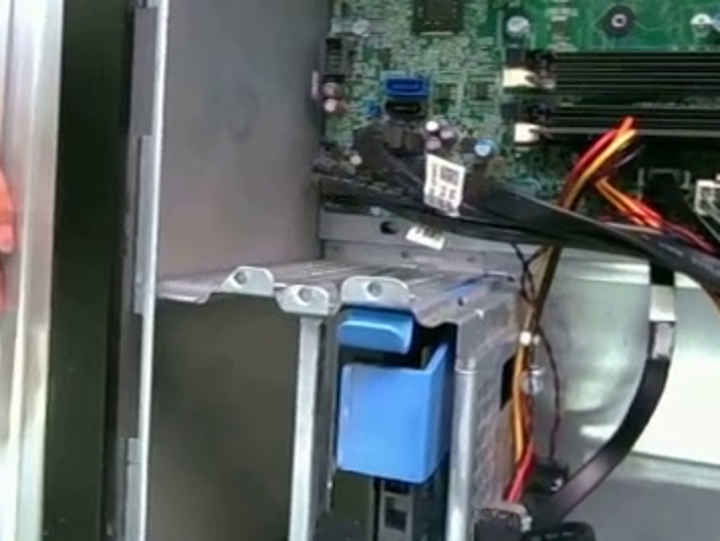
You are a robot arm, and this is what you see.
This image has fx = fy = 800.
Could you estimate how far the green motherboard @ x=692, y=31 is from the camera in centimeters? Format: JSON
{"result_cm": 28.9}
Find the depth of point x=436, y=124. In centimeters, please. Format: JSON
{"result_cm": 31.4}
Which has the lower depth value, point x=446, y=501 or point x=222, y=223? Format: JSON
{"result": "point x=446, y=501"}
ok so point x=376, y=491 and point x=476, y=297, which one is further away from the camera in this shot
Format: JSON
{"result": "point x=476, y=297"}
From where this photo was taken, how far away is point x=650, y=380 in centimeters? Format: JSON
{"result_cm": 26.1}
